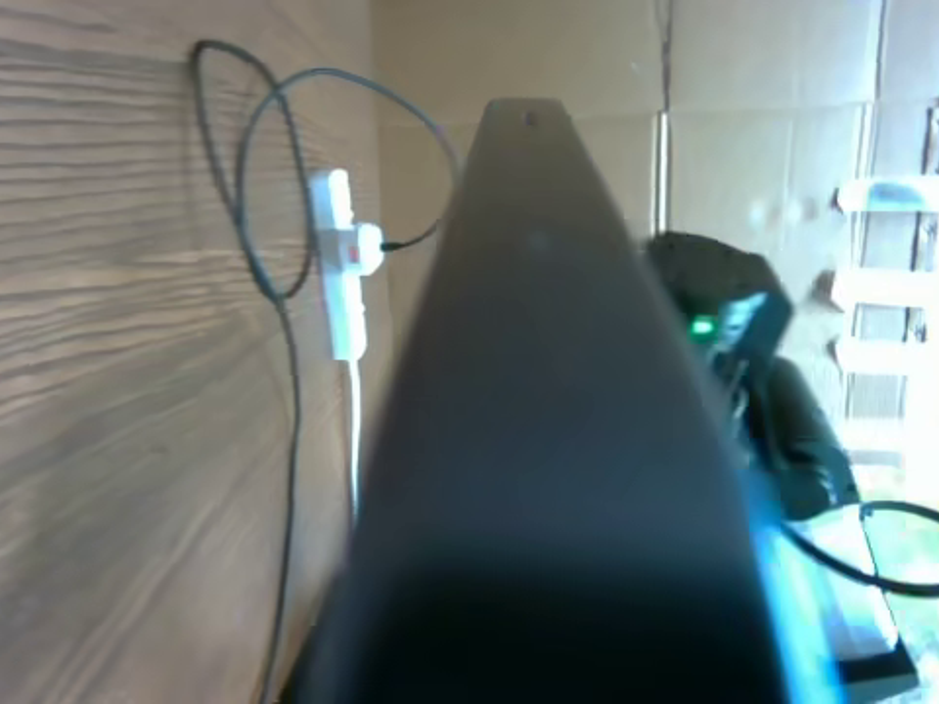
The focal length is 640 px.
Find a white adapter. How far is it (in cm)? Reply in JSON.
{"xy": [353, 255], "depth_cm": 66.0}
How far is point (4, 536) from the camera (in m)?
0.249
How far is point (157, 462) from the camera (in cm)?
35.8
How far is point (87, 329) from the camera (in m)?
0.301
